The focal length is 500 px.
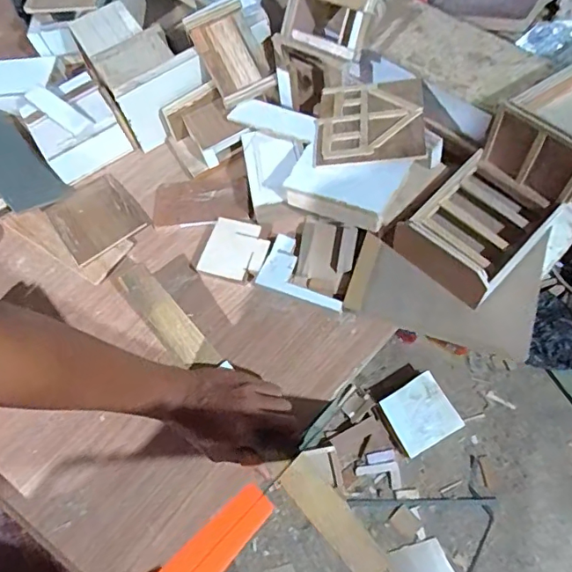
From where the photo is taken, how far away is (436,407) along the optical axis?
1210mm

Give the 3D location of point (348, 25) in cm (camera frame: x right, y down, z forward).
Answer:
(7.7, -32.4, 61.9)

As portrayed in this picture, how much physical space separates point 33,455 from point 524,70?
2.503 feet

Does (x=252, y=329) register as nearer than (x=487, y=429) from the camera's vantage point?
Yes

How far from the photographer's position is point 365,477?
47.60 inches

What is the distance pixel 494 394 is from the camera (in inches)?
50.93

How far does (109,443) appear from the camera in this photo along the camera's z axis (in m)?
0.566

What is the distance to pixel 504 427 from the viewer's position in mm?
1264

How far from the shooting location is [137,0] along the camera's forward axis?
2.728ft

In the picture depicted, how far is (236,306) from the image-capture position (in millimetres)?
622

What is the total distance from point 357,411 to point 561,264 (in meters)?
0.710

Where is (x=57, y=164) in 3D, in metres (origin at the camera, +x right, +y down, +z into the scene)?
(-0.319, -0.170, 0.697)

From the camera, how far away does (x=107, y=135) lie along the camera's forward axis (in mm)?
705

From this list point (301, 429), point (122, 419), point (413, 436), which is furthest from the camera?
point (413, 436)

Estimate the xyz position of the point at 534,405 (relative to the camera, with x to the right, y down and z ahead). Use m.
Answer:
(0.633, 0.304, 1.272)

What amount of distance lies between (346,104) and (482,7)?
0.936 feet

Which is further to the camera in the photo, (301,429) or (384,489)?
(384,489)

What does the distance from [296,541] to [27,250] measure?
0.893 metres

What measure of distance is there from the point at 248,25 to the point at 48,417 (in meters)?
0.561

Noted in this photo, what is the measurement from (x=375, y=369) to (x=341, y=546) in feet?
2.657

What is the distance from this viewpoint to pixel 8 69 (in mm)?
820

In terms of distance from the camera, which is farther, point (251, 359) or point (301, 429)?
point (251, 359)

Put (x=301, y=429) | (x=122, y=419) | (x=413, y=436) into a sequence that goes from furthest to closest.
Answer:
1. (x=413, y=436)
2. (x=122, y=419)
3. (x=301, y=429)
